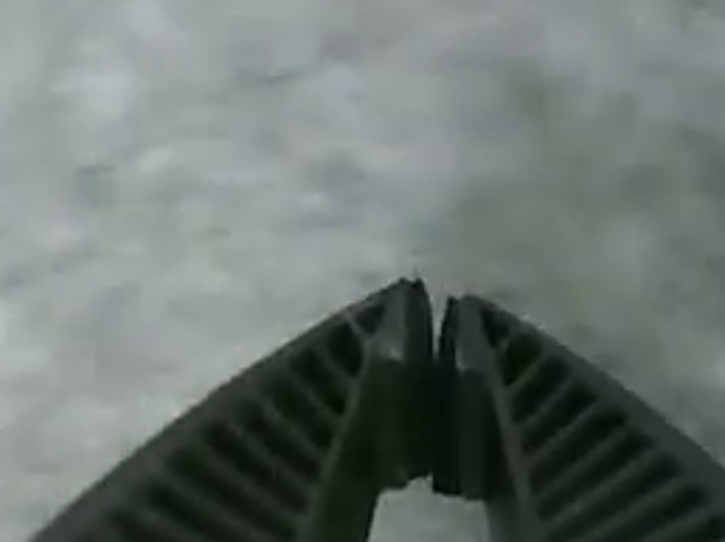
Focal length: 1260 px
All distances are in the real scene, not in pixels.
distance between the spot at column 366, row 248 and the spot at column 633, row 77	3 centimetres
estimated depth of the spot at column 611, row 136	14 centimetres
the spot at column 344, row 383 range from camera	12 centimetres
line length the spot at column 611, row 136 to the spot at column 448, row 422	4 centimetres
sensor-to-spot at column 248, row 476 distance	11 centimetres
